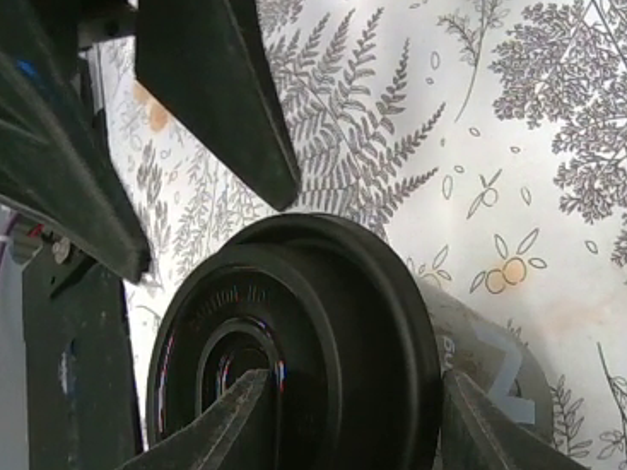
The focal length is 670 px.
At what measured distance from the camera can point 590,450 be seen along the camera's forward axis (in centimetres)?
19.5

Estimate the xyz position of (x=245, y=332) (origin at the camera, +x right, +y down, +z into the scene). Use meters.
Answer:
(-0.016, 0.023, 0.156)

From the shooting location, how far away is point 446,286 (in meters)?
0.25

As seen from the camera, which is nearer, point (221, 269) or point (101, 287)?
point (221, 269)

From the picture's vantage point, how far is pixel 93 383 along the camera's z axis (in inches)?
16.60

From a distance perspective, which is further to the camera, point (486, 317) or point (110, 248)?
point (486, 317)

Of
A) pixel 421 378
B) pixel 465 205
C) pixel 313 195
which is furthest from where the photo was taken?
pixel 313 195

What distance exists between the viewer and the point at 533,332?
0.722 ft

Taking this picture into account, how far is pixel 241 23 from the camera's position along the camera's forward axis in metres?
0.18

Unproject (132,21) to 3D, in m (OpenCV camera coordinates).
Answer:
(-0.057, -0.068, 0.226)

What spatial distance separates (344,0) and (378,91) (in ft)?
0.21

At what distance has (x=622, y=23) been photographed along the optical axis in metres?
0.23

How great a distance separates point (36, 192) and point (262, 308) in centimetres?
6.6

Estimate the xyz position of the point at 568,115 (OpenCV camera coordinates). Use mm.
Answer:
(90, -42, 235)

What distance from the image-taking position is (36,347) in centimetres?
49.3

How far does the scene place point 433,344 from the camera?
0.14m

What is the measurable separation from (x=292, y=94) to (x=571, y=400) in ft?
0.71

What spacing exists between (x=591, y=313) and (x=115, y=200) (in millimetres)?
146

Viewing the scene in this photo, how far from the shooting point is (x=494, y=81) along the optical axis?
0.861ft

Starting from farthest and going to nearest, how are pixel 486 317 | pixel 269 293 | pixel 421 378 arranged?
pixel 486 317, pixel 269 293, pixel 421 378

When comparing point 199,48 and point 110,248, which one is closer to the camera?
point 110,248

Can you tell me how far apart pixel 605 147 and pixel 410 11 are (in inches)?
4.90

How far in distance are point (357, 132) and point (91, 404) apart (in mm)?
242
